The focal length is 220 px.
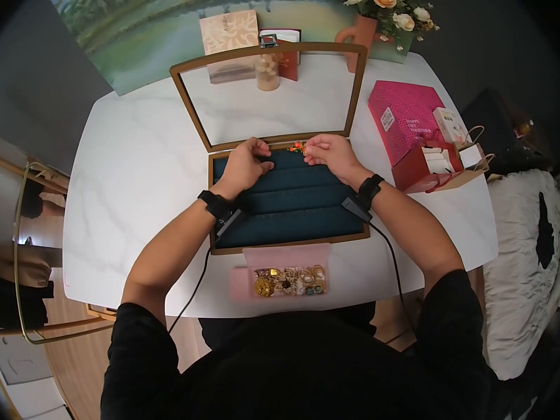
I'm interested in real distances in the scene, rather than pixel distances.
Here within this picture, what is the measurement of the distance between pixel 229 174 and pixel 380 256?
1.270 ft

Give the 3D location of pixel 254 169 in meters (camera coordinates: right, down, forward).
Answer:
(-0.051, -0.080, 0.420)

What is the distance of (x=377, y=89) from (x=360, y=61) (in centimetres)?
19.4

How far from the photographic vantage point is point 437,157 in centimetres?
40.1

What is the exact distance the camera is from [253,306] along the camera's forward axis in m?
0.434

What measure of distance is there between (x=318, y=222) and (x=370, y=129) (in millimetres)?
314

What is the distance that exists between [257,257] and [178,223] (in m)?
0.188

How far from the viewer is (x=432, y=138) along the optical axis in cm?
40.3

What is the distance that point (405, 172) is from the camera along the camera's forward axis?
0.445m

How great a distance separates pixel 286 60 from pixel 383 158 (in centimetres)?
39.0

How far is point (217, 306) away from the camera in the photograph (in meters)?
0.436

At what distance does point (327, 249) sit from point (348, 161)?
0.191 meters

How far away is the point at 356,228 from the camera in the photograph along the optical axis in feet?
1.471

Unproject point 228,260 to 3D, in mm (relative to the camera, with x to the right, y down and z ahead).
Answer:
(-111, 109, 449)

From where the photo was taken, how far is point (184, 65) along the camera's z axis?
0.290 meters

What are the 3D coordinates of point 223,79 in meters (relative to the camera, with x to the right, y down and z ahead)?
(-0.174, -0.417, 0.573)

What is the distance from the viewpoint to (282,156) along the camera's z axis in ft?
1.641

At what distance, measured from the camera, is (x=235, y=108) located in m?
0.563
